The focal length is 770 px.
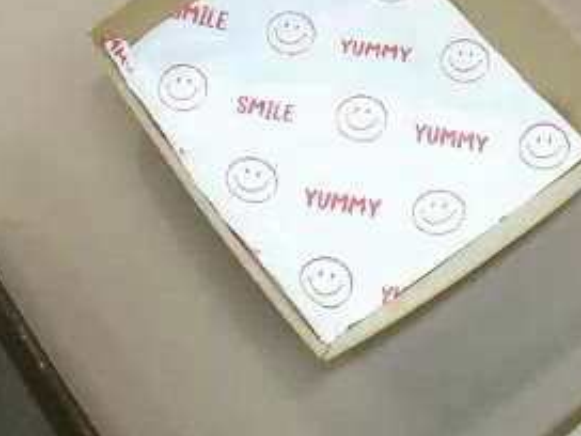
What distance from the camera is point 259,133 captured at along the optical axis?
270 millimetres

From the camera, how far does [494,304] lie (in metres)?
0.245

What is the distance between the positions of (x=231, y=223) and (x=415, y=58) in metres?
0.090

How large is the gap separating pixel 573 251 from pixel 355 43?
0.107 metres

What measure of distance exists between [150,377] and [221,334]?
27mm

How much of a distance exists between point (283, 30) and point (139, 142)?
0.218 ft

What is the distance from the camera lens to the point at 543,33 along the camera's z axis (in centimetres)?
25.1

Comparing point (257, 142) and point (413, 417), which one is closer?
point (413, 417)

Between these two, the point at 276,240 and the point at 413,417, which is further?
the point at 276,240

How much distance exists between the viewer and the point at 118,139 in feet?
0.906

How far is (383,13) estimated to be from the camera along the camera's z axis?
0.929 feet

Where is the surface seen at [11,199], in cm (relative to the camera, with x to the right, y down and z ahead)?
(-10.2, -0.9, 27.3)

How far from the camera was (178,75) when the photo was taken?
0.274 meters

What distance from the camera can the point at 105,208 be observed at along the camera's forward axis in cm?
26.8

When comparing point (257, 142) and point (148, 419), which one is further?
point (257, 142)

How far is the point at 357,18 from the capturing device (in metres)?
0.283

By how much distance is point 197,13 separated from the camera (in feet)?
0.916

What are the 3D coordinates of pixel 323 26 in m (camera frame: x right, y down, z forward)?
(0.012, -0.072, 0.283)

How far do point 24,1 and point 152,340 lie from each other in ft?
0.517

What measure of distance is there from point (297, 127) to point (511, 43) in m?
0.083

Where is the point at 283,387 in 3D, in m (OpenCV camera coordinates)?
(-0.002, 0.054, 0.241)
